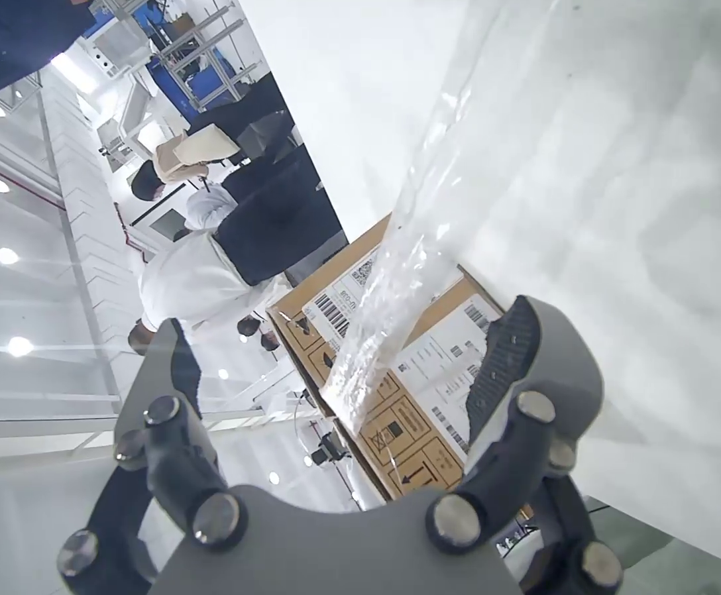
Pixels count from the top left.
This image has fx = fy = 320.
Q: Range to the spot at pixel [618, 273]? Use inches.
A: 5.2 in.
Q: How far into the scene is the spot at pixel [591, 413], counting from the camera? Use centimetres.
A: 7.7 cm.
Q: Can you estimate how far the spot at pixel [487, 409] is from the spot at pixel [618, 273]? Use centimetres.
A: 9.6 cm.
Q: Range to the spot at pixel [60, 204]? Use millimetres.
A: 4528 mm.
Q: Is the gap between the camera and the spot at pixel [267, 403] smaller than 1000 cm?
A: Yes.
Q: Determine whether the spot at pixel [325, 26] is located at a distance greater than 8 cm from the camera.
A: Yes.
